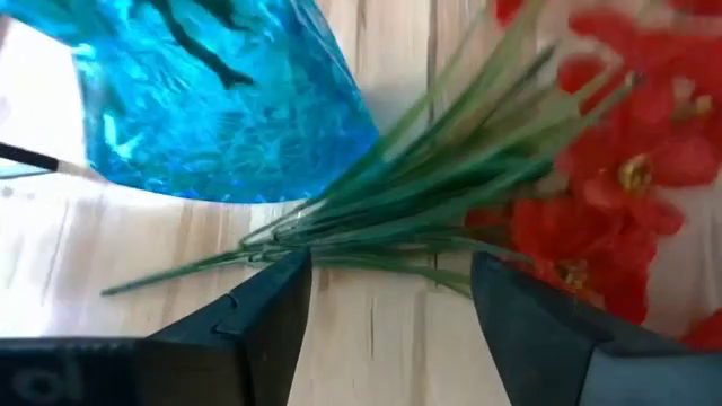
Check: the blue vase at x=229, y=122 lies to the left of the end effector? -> yes
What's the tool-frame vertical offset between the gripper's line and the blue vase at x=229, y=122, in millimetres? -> up by 43 millimetres
